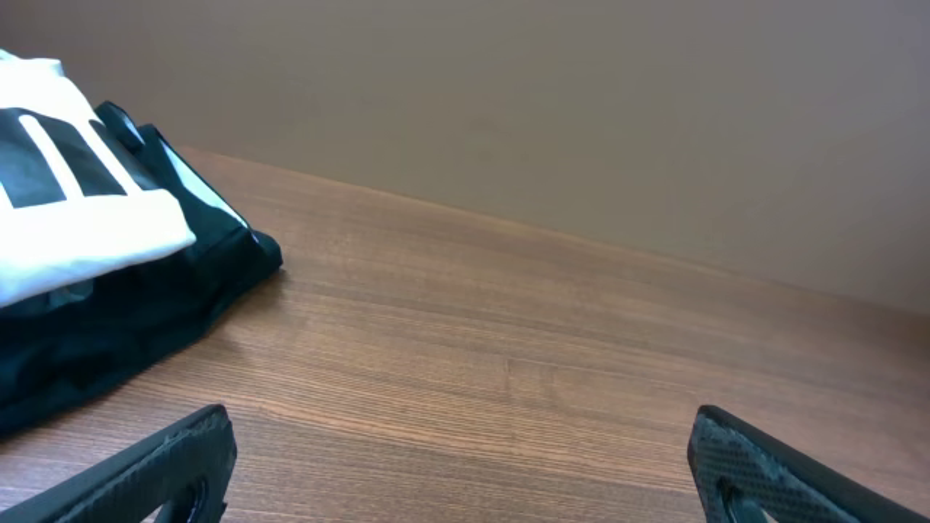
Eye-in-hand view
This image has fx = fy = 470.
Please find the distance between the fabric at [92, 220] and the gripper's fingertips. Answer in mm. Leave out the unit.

253

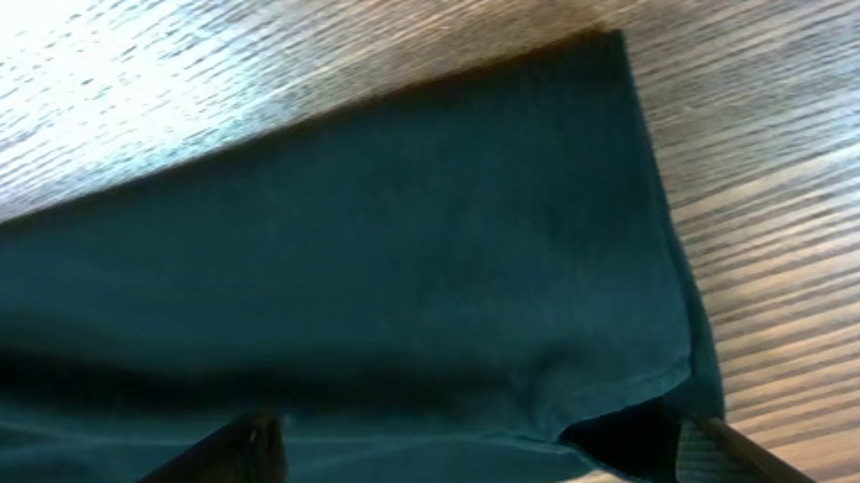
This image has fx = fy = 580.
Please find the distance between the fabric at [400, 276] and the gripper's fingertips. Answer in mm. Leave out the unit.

85

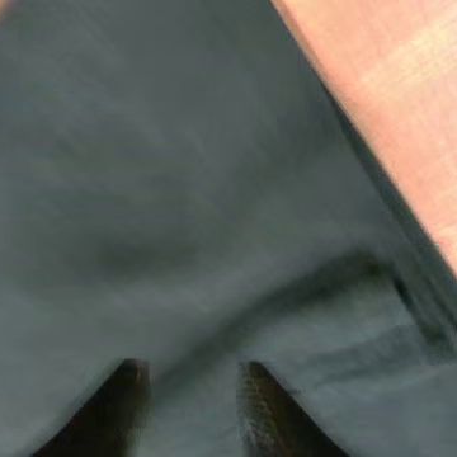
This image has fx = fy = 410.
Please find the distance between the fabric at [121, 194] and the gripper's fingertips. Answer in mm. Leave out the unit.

84

